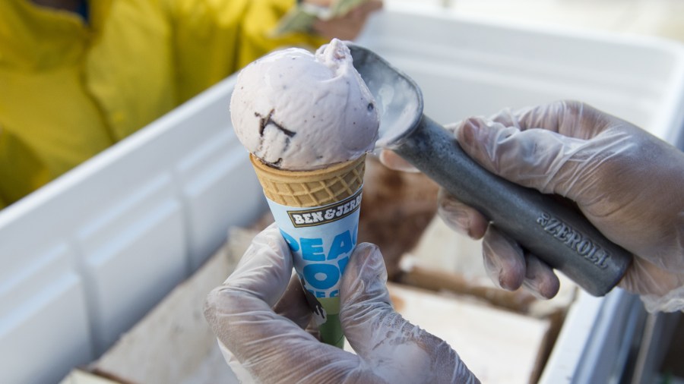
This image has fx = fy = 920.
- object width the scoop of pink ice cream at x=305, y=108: 62 millimetres
